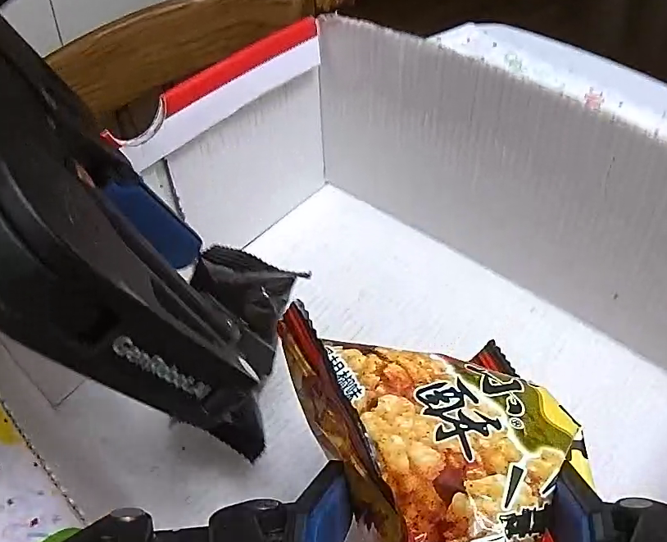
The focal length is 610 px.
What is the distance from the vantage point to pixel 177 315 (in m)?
0.14

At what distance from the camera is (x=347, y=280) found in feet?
1.02

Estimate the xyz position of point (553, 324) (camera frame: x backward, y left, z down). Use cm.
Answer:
(-27.9, -10.4, 2.5)

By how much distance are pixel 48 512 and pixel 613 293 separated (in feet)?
0.90

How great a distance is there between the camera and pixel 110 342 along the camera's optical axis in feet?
0.36

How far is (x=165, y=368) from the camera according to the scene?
0.406ft

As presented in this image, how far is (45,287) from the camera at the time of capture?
9.5 centimetres

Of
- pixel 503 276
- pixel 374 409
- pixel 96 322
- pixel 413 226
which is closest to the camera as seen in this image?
pixel 96 322

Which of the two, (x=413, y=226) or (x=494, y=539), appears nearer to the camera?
(x=494, y=539)

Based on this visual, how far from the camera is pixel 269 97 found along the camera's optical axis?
0.29 metres

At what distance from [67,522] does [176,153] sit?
16.7 cm

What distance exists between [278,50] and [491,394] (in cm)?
20.5

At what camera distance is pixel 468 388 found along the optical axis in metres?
0.14

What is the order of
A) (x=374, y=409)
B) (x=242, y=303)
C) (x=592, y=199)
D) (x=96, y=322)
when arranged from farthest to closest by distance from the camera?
1. (x=592, y=199)
2. (x=242, y=303)
3. (x=374, y=409)
4. (x=96, y=322)

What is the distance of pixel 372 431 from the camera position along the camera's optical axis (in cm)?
12.6

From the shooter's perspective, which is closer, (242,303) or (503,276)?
(242,303)

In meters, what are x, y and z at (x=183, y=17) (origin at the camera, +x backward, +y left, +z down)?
(-0.534, 0.148, -0.237)

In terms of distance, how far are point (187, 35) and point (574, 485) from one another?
54.7cm

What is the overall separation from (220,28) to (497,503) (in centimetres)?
54.6

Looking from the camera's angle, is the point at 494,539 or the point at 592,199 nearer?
the point at 494,539

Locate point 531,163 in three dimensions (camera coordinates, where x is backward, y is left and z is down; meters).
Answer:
(-0.251, -0.083, -0.047)

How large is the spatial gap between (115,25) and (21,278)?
49.5 centimetres

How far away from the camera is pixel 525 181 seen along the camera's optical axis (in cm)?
25.9
